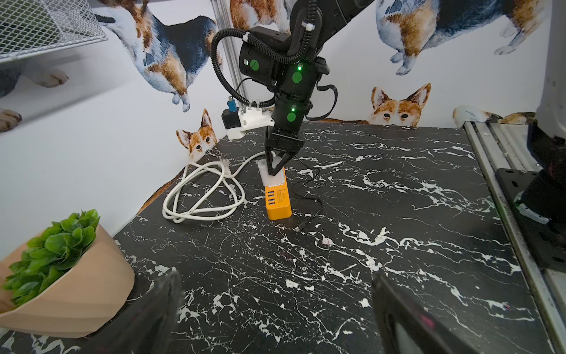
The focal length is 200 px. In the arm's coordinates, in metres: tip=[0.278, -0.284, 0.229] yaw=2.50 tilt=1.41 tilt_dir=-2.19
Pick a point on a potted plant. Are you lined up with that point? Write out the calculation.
Potted plant: pixel (76, 285)
Spot straight below the gripper: below the image
Offset right in the image ≈ -0.279 m
Offset up in the image ≈ 0.079 m
Image right, in the arm's axes = (cos(yaw), sin(yaw)) = (cos(2.50), sin(2.50)) = (-0.801, 0.598)
Image up, in the arm's axes = (-sin(yaw), cos(yaw)) = (-0.598, -0.801)
Move = offset right × image right + offset up × image up = -0.279 × (-0.801, 0.598) + 0.079 × (-0.598, -0.801) = (0.176, -0.230) m
Goal = tip + move = (0.278, -0.284) + (0.176, -0.230) = (0.454, -0.514) m
Length of the move = √(0.176² + (-0.230)²) = 0.290 m
Lined up (within 0.02 m)? 0.290 ≥ 0.02, so no
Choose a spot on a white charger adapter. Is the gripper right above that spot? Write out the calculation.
White charger adapter: pixel (270, 177)
Spot straight below the gripper: below the image
Offset right in the image ≈ -0.039 m
Offset up in the image ≈ 0.286 m
Image right, in the arm's axes = (cos(yaw), sin(yaw)) = (cos(2.50), sin(2.50)) = (-0.801, 0.598)
Image up, in the arm's axes = (-sin(yaw), cos(yaw)) = (-0.598, -0.801)
Move = offset right × image right + offset up × image up = -0.039 × (-0.801, 0.598) + 0.286 × (-0.598, -0.801) = (-0.140, -0.252) m
Goal = tip + move = (0.278, -0.284) + (-0.140, -0.252) = (0.138, -0.536) m
Length of the move = √((-0.140)² + (-0.252)²) = 0.288 m
Lined up (within 0.02 m)? 0.288 ≥ 0.02, so no
